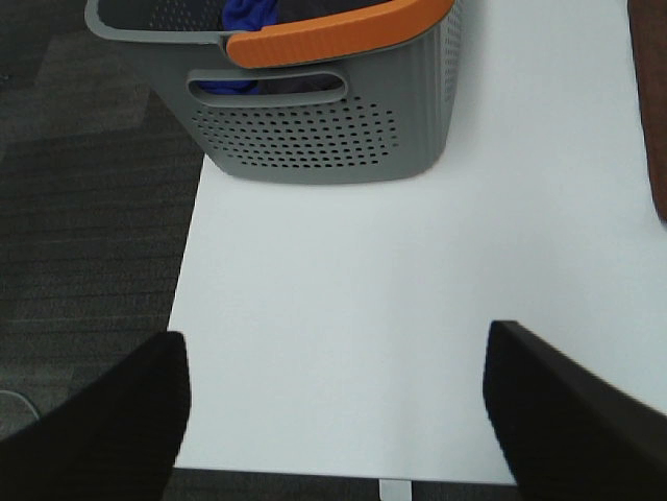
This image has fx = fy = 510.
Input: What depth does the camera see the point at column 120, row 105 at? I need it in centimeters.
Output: I'd say 170.0cm.
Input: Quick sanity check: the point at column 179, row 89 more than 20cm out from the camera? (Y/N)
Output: Y.
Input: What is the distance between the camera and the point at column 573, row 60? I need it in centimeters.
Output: Approximately 49.3cm.
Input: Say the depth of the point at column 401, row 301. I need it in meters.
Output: It's roughly 0.417m from the lens.
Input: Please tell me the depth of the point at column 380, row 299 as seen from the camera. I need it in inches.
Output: 16.6in, roughly.
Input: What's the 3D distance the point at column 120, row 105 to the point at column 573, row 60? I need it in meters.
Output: I'd say 1.538m.
